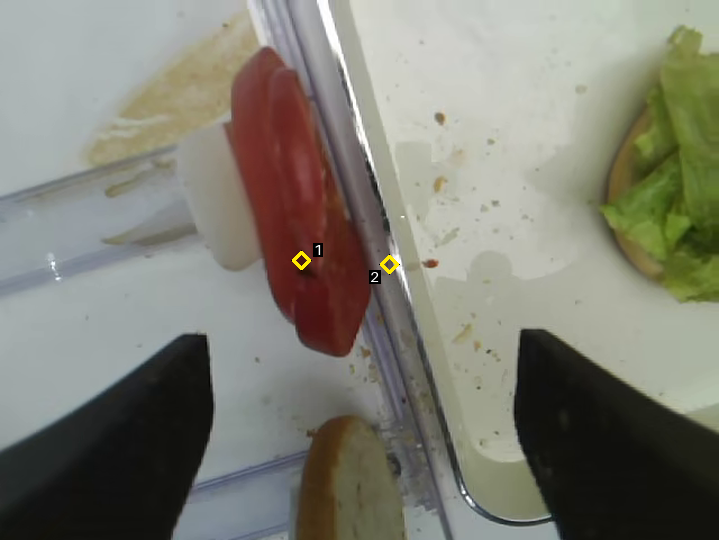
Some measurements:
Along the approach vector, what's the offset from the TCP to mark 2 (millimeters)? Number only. 90
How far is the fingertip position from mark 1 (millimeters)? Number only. 40
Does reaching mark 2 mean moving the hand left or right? right
